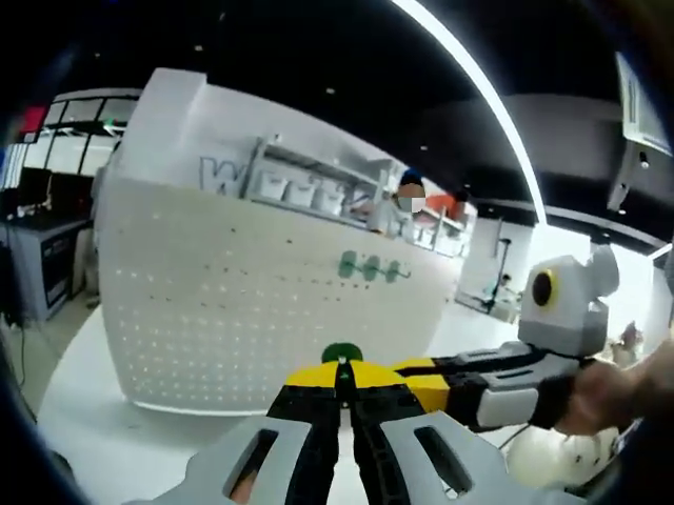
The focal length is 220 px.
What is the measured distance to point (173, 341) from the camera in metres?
0.235

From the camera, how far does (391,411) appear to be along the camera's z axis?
60 mm

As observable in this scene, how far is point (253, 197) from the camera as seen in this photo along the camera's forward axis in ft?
6.348

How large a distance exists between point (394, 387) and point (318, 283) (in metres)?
0.266

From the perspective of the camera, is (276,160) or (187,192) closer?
(187,192)

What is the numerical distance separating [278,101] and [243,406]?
3.012 meters

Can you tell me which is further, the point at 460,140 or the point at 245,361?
the point at 460,140

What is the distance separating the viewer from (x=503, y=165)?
2619 millimetres

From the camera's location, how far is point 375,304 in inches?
16.03

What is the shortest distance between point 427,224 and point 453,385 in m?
4.000

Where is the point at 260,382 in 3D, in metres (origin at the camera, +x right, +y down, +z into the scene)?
(-0.134, 0.213, 0.321)

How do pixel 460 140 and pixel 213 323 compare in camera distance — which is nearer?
pixel 213 323

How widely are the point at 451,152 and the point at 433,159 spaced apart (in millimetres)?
403

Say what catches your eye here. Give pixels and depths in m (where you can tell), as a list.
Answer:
- person (395,210)
- white table (95,422)
- white pegboard mounting plate (243,305): 0.283 m
- loose green hook (341,352): 0.116 m

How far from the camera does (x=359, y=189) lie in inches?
126.05

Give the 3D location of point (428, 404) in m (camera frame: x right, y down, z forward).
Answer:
(0.046, 0.076, 0.091)

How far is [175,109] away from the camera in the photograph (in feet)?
4.950

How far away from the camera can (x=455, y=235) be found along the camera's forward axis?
428.3 cm
